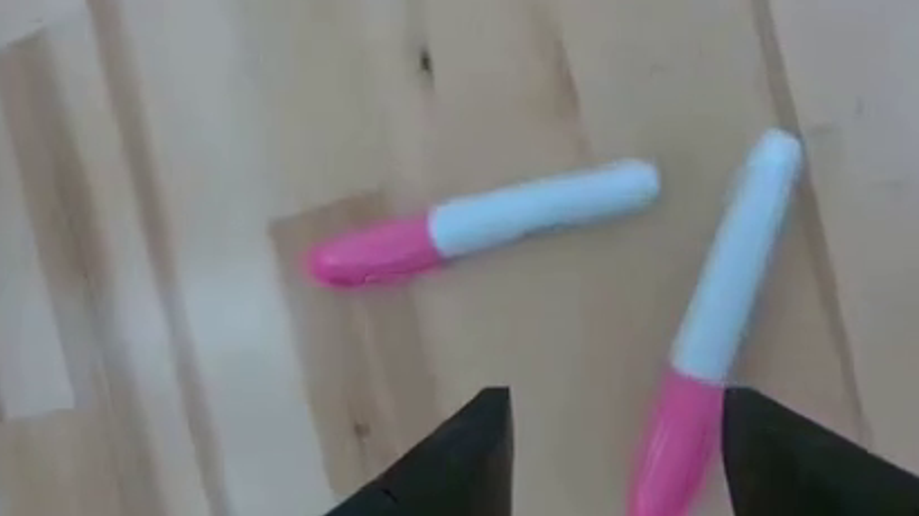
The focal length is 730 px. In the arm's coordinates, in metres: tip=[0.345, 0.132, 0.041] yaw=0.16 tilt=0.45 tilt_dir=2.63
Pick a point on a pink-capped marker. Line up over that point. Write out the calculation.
Pink-capped marker: pixel (682, 440)
Going straight down, the gripper lands at: (673, 360)
Offset right in the picture ≈ 0.002 m
Offset up in the picture ≈ -0.017 m
Picture right, in the arm's axes = (cos(yaw), sin(yaw)) = (cos(0.16), sin(0.16)) = (0.987, 0.159)
Picture up, in the arm's axes = (-sin(yaw), cos(yaw)) = (-0.159, 0.987)
Move = offset right · picture right + offset up · picture up = 0.002 · (0.987, 0.159) + (-0.017) · (-0.159, 0.987) = (0.005, -0.016) m
Target = tip + move = (0.345, 0.132) + (0.005, -0.016) = (0.350, 0.116) m
Length of the move = √(0.005² + (-0.016)²) = 0.017 m
Lined up already (within 0.02 m)? 0.017 < 0.02, so yes
